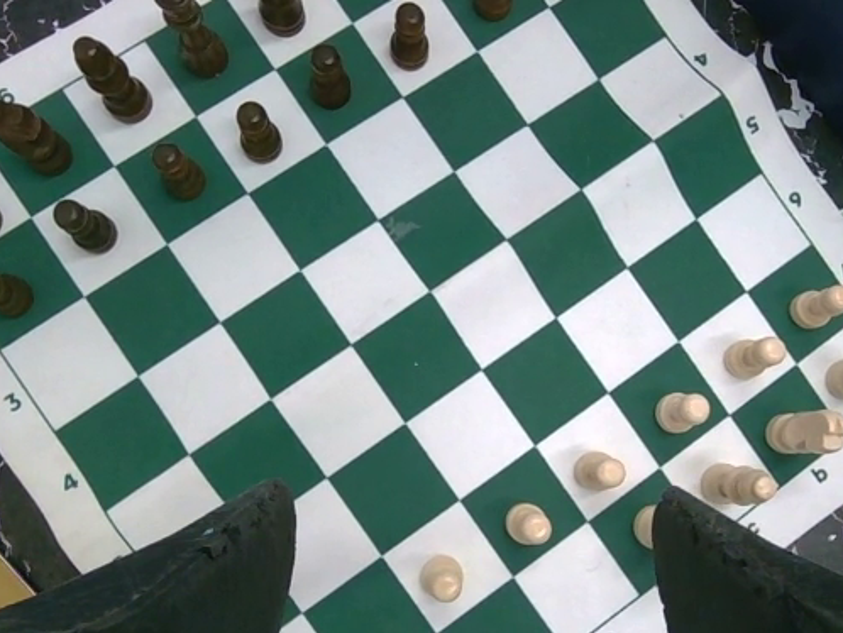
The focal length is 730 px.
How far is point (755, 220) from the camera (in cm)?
30.8
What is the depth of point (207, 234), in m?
0.285
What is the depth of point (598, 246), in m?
0.300
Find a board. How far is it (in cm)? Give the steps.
Position in the image: (388, 325)
Edges: (59, 540), (744, 63)
Span in pixels = √((744 − 59)² + (540 − 63)²) = 835 px
Actual span ≈ 33.5 cm
Depth = focal length × actual span / span in pixels = 730 × 33.5 / 835 = 29.3 cm
